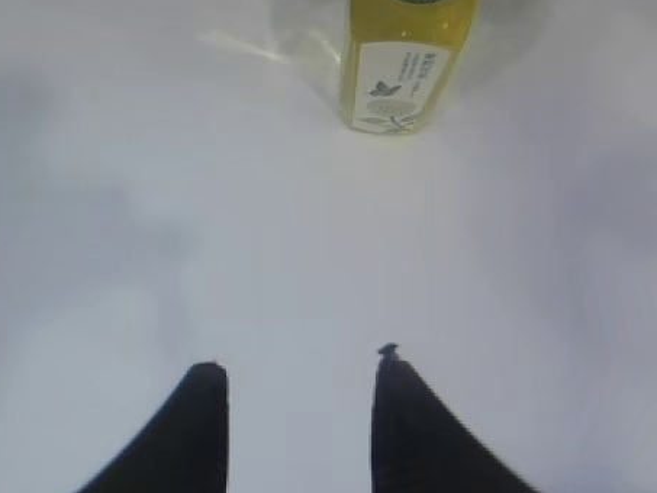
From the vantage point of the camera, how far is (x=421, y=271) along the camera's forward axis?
0.448 metres

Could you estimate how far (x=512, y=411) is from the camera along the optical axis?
1.420 ft

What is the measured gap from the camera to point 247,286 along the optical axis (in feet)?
1.449

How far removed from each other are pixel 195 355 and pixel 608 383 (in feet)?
0.809

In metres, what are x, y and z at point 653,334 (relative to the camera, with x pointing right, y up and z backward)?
(0.194, -0.052, -0.445)

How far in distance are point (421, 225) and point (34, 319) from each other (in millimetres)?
248

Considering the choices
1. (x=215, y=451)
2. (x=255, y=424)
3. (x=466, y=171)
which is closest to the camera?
(x=215, y=451)

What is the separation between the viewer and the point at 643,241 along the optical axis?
1.498ft

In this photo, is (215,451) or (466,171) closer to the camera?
(215,451)

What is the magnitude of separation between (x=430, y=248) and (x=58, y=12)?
0.296 metres

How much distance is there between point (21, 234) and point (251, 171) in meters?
0.151

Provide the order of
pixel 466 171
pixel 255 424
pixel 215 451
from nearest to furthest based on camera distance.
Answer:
pixel 215 451 → pixel 255 424 → pixel 466 171

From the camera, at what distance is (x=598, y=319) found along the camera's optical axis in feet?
1.462

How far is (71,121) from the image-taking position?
0.460 metres

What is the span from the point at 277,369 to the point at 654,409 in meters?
0.222

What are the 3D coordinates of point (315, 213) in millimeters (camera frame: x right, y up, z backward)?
(-8, 21, -453)

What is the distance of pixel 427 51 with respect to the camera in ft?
1.136

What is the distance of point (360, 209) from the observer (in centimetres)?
45.4

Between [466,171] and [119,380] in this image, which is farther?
[466,171]

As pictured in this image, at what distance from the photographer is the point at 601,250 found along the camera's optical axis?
45.4 centimetres

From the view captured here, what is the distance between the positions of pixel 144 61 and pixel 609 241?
321mm

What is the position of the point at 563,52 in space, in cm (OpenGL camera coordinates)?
(15.5, 12.8, -48.1)

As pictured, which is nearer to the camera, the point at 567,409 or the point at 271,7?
the point at 567,409
